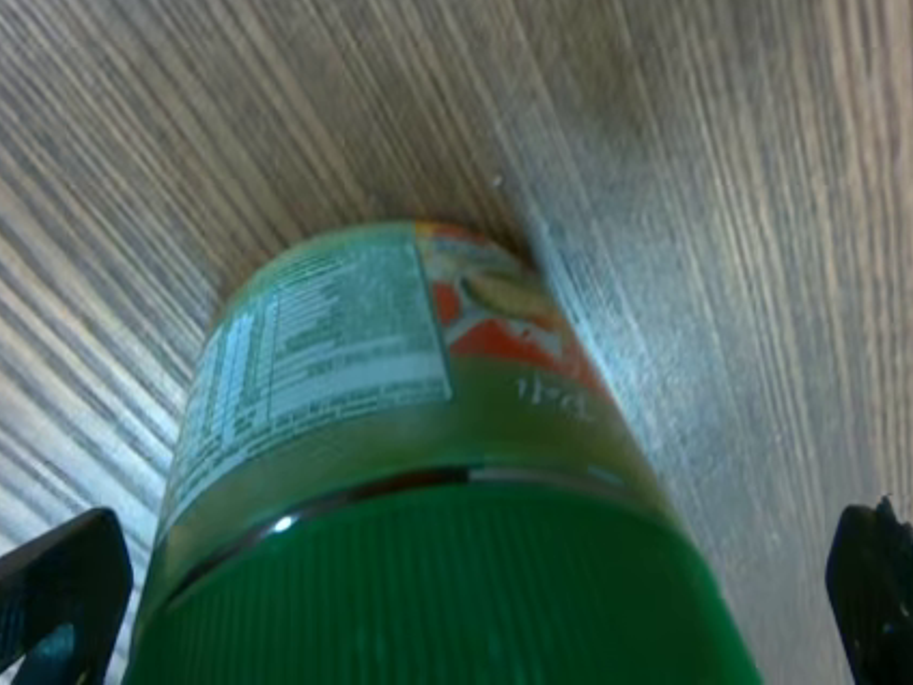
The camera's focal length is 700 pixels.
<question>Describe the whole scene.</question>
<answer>A camera looks down at a container with a ribbed green lid and a printed label that has a panel of small text and some red artwork. Behind it is a grey-brown surface with a streaky wood-grain pattern. Dark gripper tips show at the lower left and lower right edges.</answer>
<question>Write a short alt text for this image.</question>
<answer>A labelled container seen from above between two dark gripper tips, over a streaked wood-grain surface.</answer>
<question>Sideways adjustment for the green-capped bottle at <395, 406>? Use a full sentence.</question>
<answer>The lateral move that lines the hand up with the green-capped bottle at <395, 406> is 0.8 centimeters to the left.</answer>
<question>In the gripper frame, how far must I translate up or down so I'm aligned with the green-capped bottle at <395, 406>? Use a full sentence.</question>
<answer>In the eye-in-hand camera, the up/down gap between the gripper's aim and the green-capped bottle at <395, 406> is 2.9 centimeters up.</answer>
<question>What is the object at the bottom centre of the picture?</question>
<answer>It is a container with a ribbed green lid and a printed label.</answer>
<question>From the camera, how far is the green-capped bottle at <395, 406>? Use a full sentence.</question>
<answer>The green-capped bottle at <395, 406> has a depth from the camera of 7.5 centimeters.</answer>
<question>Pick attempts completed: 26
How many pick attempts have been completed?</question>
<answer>26 pick attempts have been completed.</answer>
